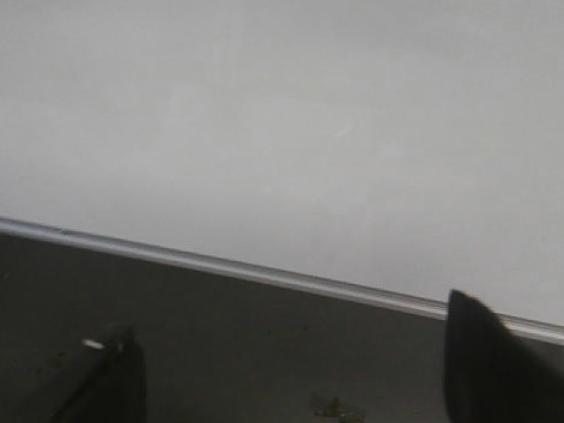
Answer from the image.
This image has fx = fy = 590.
Q1. Where along the depth axis is the dark grey floor at (x=265, y=358), counting from the camera (centimetres)? If it isn't there, say 'absent'.
A1. Roughly 111.3 cm.

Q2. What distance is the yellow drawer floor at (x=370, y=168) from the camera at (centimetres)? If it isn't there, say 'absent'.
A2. absent

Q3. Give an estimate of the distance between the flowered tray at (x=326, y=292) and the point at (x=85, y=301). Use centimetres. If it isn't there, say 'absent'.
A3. absent

Q4. 50 cm: is the point at (x=298, y=368) farther than that from the camera?
A4. Yes.

